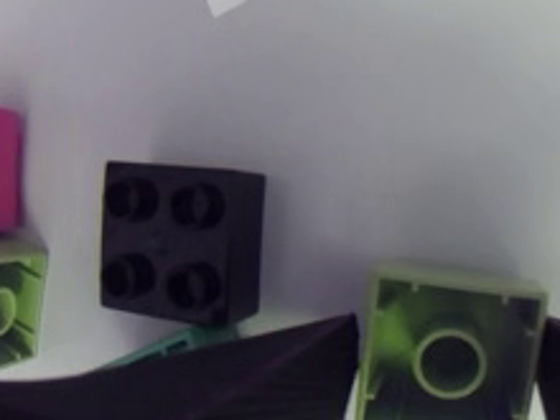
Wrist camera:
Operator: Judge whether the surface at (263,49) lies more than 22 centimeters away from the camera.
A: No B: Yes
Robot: A
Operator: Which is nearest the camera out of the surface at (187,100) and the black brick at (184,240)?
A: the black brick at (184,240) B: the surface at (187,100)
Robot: A
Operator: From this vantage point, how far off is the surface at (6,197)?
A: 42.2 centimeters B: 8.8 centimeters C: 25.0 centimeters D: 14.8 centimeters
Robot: D
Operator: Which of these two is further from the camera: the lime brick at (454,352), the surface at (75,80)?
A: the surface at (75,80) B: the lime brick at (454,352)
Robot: A
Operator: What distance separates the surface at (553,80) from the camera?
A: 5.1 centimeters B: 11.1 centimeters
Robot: B
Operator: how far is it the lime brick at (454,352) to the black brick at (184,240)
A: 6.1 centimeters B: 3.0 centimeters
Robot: A
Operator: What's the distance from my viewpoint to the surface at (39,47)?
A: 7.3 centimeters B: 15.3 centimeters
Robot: B
